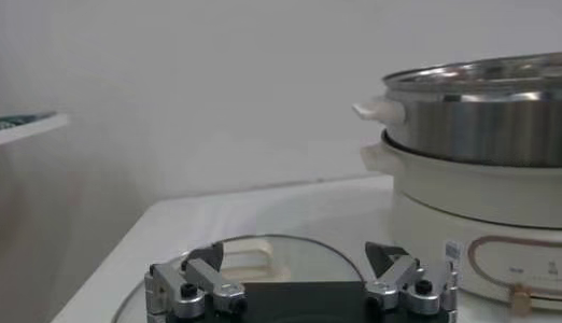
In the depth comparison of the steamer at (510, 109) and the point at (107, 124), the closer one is the steamer at (510, 109).
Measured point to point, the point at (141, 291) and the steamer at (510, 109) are 17 inches apart.
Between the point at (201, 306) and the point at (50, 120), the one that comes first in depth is the point at (201, 306).
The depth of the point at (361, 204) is 24 inches.
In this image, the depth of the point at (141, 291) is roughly 17 inches.
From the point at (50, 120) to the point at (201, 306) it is 21 inches.
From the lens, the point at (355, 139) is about 28 inches away.
